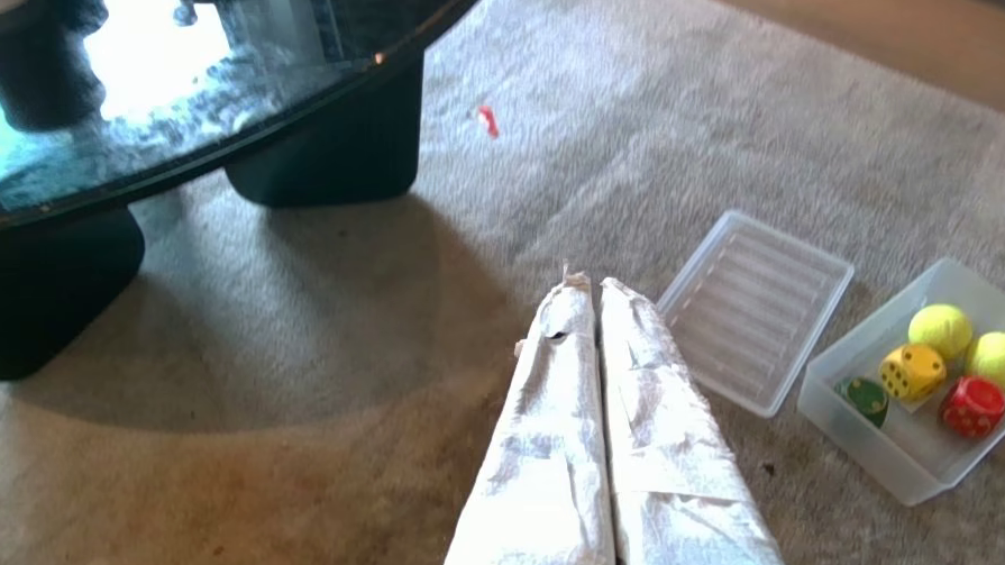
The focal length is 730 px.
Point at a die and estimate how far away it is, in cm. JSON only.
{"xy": [914, 373], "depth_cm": 80.6}
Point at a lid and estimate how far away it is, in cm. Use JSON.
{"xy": [755, 292], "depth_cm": 92.9}
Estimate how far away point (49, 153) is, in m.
0.43
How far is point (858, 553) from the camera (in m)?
0.74
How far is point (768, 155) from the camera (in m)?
1.09
